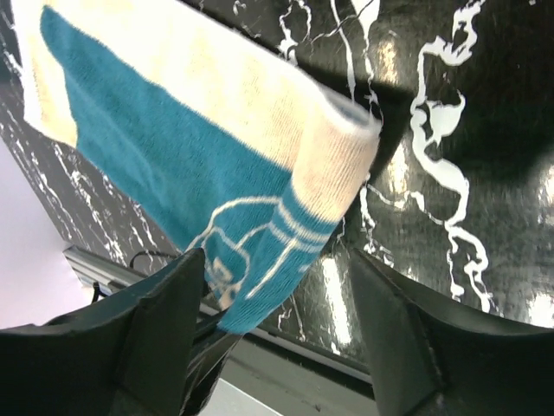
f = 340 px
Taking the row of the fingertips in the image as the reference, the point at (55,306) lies below it.
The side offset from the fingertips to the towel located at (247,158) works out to 1.8 centimeters to the left.
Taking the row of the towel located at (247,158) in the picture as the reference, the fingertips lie below it.
